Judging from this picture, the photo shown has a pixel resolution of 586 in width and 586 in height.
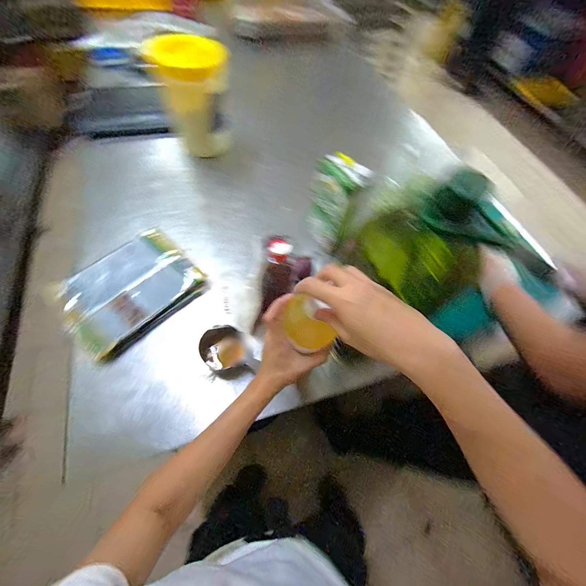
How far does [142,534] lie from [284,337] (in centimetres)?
24.4

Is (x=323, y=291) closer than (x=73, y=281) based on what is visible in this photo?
Yes

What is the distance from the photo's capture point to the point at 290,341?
34.2cm

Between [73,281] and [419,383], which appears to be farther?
[73,281]

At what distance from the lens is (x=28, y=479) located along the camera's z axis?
1.377ft

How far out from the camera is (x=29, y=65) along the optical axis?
5.209 feet

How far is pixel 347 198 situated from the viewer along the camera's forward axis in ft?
1.69

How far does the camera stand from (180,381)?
1.566ft

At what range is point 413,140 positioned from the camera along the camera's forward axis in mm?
878

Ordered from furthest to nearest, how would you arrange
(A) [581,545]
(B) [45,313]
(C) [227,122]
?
(C) [227,122]
(B) [45,313]
(A) [581,545]

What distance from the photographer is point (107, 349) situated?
0.48 meters

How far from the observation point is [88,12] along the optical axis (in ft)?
3.25

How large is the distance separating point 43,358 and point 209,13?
1.89 metres

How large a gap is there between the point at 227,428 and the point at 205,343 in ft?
0.60

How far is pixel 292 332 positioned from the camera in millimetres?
341

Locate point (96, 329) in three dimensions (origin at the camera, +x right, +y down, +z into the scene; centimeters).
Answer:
(-36.2, 6.7, 49.5)

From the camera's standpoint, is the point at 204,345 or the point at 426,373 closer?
the point at 426,373

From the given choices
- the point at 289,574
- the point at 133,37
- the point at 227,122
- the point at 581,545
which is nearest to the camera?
the point at 581,545

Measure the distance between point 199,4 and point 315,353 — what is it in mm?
1976

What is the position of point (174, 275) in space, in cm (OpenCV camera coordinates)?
(-24.6, -3.7, 55.8)

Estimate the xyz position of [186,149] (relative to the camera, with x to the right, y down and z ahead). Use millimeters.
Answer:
(-308, -413, 774)

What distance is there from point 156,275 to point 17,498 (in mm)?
400

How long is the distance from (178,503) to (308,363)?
0.21 m
